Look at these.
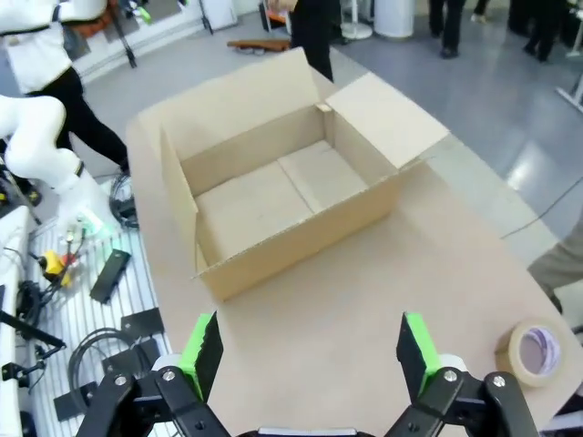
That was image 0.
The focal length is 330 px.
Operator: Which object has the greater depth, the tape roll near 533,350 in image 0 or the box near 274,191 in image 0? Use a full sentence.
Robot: Comparing the box near 274,191 in image 0 and the tape roll near 533,350 in image 0, the more distant object is the box.
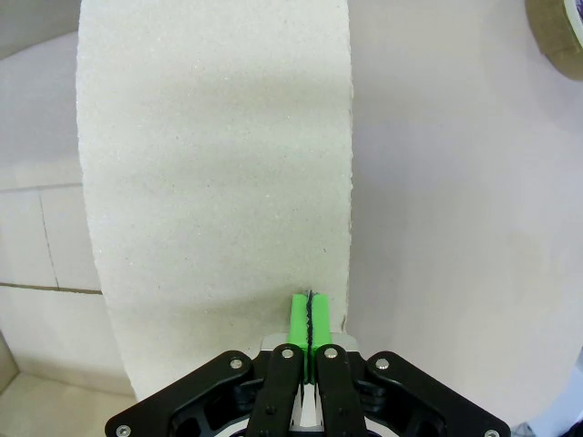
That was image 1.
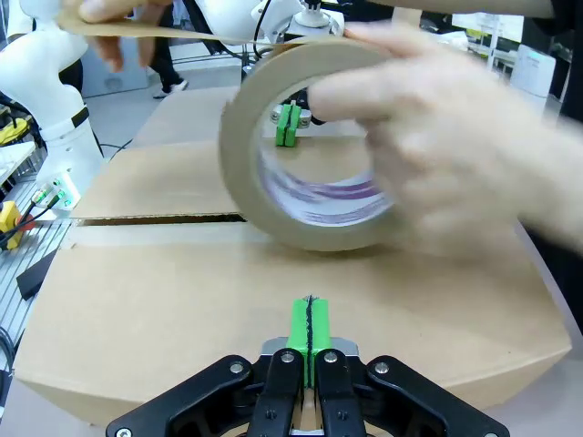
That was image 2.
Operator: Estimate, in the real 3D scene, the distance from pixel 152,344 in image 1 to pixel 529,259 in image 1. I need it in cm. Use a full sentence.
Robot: The 3D distance between pixel 152,344 in image 1 and pixel 529,259 in image 1 comes to 31 cm.
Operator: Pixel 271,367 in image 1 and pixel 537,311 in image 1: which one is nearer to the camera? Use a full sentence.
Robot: Looking at pixel 271,367 in image 1 and pixel 537,311 in image 1, the camera sits closer to pixel 271,367 in image 1.
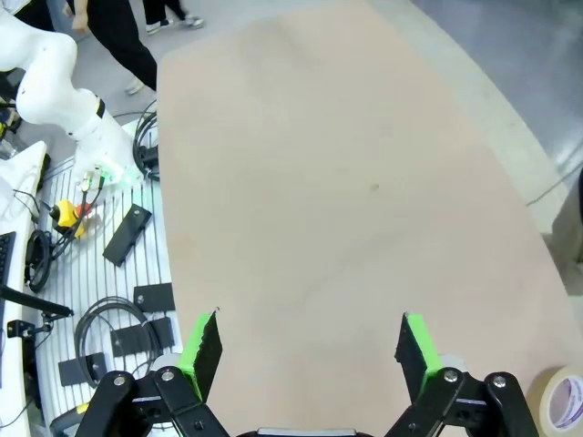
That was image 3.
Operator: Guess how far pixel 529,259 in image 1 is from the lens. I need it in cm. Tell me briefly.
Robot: The scene depth at pixel 529,259 in image 1 is 25 cm.
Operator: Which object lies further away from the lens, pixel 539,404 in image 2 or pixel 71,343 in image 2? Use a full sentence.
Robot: Between pixel 539,404 in image 2 and pixel 71,343 in image 2, the object deeper in the scene is pixel 539,404 in image 2.
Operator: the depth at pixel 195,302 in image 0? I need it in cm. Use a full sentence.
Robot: The camera's distance to pixel 195,302 in image 0 comes out to 54 cm.
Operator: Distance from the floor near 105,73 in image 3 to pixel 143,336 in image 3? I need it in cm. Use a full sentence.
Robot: Measured point to point, pixel 143,336 in image 3 and the floor near 105,73 in image 3 are 263 cm apart.
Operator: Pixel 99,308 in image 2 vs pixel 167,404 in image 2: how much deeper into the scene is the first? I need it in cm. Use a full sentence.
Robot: The range offset of pixel 99,308 in image 2 beyond pixel 167,404 in image 2 is 9 cm.
